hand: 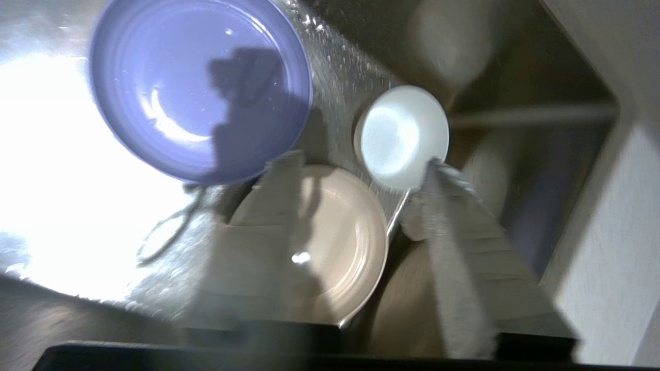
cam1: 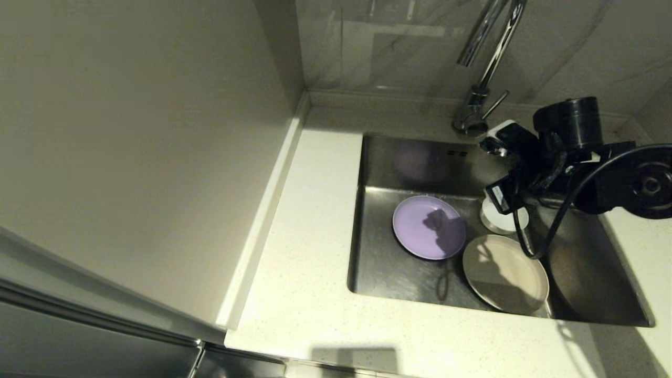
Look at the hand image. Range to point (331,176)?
415 millimetres, roughly.
